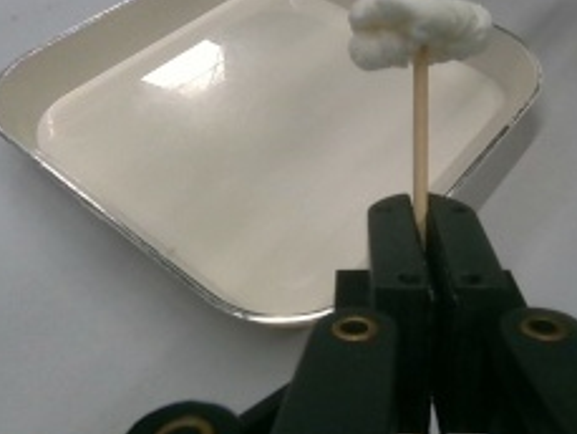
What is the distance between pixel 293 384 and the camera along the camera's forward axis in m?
0.062

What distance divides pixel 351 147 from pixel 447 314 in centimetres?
12.1

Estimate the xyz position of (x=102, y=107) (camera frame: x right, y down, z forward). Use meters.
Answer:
(-0.067, -0.040, 0.210)

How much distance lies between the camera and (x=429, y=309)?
7.8cm

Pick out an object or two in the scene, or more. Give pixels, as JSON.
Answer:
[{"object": "thin wooden skewer", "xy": [419, 147]}]

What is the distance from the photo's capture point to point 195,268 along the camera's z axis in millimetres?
165

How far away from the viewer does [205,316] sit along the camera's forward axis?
0.158 m

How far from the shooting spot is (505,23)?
23.6 centimetres

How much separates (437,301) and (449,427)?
0.060ft

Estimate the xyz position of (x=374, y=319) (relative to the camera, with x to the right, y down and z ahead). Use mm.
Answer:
(12, 14, 73)

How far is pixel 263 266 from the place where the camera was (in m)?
0.164

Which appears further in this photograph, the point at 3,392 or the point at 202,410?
the point at 3,392

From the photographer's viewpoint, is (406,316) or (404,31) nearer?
(406,316)

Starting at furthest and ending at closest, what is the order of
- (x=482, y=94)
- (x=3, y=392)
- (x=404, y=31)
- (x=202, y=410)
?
(x=482, y=94), (x=3, y=392), (x=404, y=31), (x=202, y=410)

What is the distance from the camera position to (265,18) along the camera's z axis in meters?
0.240

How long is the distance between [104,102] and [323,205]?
95mm

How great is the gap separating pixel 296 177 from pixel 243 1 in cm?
10.8

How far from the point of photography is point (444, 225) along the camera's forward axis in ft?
0.301
